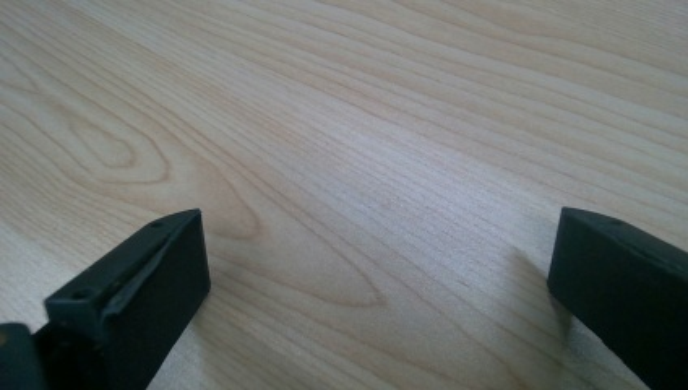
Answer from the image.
measured depth of the surface at x=382, y=218 = 4 inches.
range to the surface at x=516, y=112 = 5 inches.
viewer distance to the surface at x=312, y=33 = 6 inches.
the surface at x=312, y=33 / the surface at x=387, y=182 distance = 3 inches.
